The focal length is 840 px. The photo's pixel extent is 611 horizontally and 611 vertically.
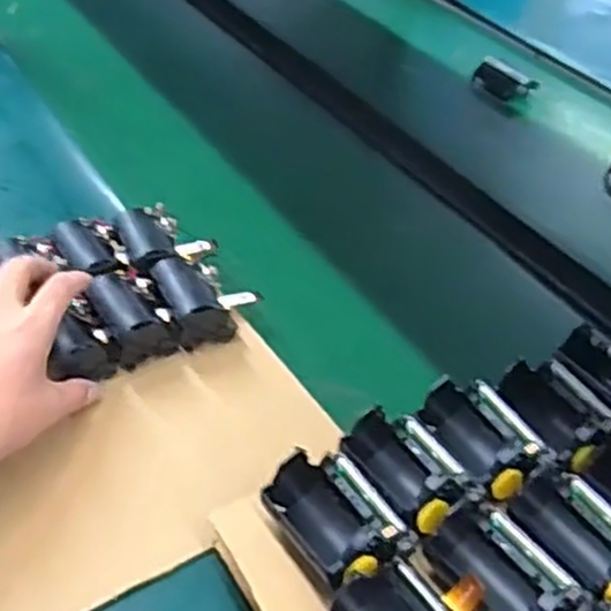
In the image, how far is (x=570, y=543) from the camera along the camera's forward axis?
0.459 metres

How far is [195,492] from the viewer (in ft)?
1.748

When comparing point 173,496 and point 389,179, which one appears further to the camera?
point 389,179

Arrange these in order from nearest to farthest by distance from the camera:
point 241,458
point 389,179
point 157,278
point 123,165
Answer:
1. point 241,458
2. point 157,278
3. point 123,165
4. point 389,179

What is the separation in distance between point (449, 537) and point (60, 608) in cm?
22.0

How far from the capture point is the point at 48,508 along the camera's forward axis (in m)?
0.518

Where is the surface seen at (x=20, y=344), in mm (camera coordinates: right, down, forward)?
(-170, 23, 494)

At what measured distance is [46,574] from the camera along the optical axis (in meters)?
0.488

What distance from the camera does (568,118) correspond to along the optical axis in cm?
105.3

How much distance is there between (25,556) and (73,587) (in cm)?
3.6

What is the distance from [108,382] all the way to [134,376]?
0.018 meters

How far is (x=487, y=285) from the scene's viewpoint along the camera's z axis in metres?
0.775

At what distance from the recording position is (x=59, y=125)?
0.826 meters

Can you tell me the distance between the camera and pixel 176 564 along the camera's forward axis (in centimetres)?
50.0

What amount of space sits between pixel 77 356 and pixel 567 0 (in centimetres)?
114.4

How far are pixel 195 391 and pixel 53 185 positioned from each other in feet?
0.943

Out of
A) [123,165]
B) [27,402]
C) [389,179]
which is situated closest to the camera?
[27,402]

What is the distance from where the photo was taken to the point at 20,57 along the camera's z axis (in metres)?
0.917

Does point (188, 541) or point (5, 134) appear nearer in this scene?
point (188, 541)

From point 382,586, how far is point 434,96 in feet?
2.972

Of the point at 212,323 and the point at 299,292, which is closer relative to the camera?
the point at 212,323

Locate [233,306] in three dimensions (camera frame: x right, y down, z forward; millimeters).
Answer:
(-56, 0, 645)

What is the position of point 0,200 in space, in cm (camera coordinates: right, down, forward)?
(-27.7, -9.6, 74.5)
